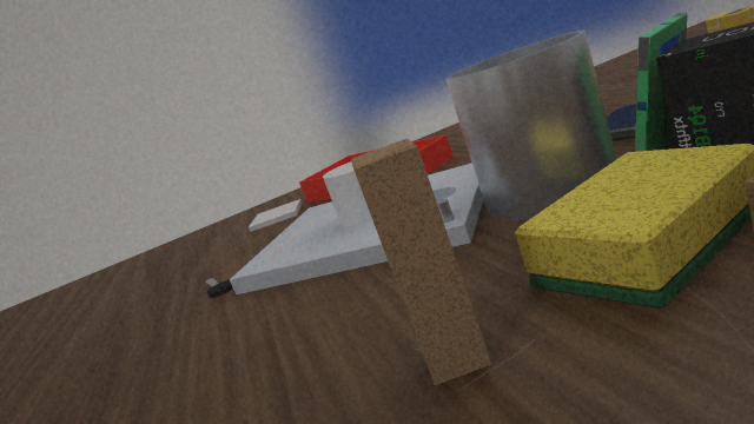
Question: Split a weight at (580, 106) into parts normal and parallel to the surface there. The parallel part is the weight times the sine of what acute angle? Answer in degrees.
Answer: 90

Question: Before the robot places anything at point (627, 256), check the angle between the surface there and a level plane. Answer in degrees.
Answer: 90

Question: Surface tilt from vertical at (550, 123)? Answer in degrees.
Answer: 0

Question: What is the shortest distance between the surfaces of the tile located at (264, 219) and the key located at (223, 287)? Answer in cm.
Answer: 12.8

